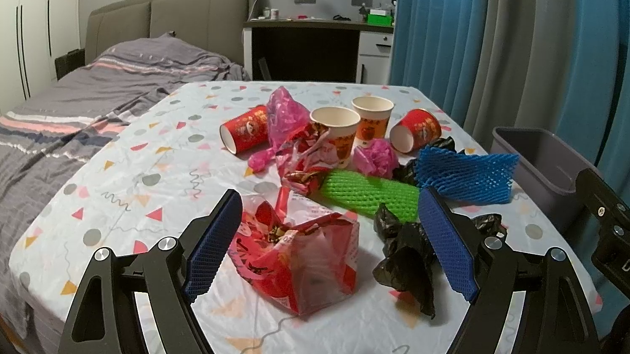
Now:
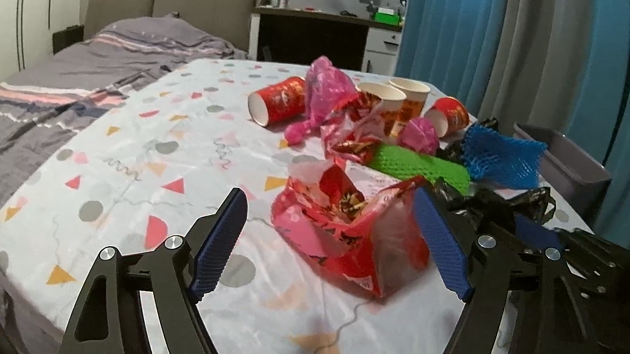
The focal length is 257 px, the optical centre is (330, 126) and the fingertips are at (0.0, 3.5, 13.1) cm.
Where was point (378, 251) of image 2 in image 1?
[300, 276]
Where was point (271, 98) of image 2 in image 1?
[236, 129]
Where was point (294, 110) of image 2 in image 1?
[259, 138]
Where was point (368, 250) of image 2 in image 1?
[286, 276]
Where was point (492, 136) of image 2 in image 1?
[447, 156]
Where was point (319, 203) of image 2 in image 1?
[262, 231]
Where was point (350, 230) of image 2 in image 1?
[256, 261]
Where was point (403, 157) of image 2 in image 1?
[350, 183]
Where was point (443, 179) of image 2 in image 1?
[385, 205]
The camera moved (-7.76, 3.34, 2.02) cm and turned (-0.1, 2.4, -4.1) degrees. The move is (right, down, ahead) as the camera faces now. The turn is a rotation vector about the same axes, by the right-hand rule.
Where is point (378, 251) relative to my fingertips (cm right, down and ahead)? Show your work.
Match in image 1: (300, 276)
Lens distortion: too large to triangulate
Depth ≈ 16.8 cm
Right of the camera ≈ 3.5 cm
Down from the camera ≈ 9.0 cm
From the fingertips = (right, down, depth) - fingertips = (3.5, 9.0, 16.8) - (0.0, 3.5, 13.1) = (3.5, 5.5, 3.7) cm
Between the fingers? no
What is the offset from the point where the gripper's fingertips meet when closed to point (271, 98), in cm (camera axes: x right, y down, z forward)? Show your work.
Match in image 1: (236, 129)
Lens distortion: too large to triangulate
Depth ≈ 35.8 cm
Right of the camera ≈ -8.4 cm
Down from the camera ≈ -4.0 cm
From the fingertips = (right, down, depth) - fingertips = (-8.4, -4.0, 35.8) - (0.0, 3.5, 13.1) = (-8.4, -7.5, 22.7) cm
Between the fingers? no
